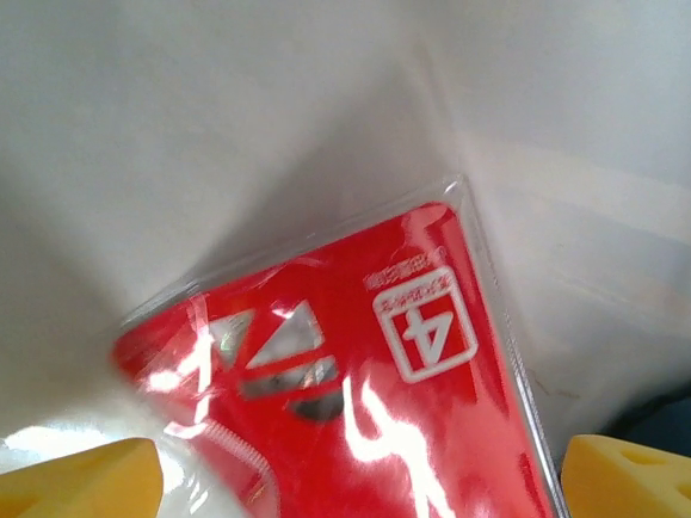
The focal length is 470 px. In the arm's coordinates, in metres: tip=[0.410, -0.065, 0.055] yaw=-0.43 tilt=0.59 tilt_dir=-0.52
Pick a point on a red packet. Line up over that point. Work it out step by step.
Red packet: pixel (365, 394)
Spot straight below the gripper: (324, 416)
Error right in the image ≈ 0.009 m
Error up in the image ≈ 0.004 m
Image right, in the arm's axes = (cos(yaw), sin(yaw)) = (cos(-0.43), sin(-0.43)) = (0.909, -0.417)
Image up, in the arm's axes = (-sin(yaw), cos(yaw)) = (0.417, 0.909)
Move = error right × image right + error up × image up = 0.009 × (0.909, -0.417) + 0.004 × (0.417, 0.909) = (0.010, 0.000) m
Goal = tip + move = (0.410, -0.065) + (0.010, 0.000) = (0.420, -0.065) m
Length of the move = √(0.010² + 0.000²) = 0.010 m
Already lined up (within 0.02 m)? 0.010 < 0.02, so yes
